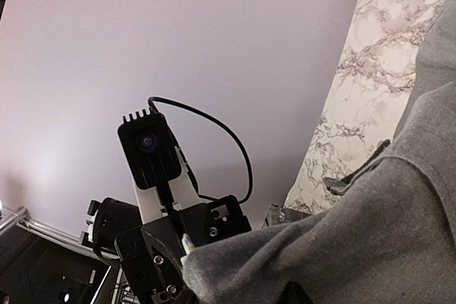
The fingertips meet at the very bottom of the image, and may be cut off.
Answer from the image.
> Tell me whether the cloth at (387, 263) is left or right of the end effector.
right
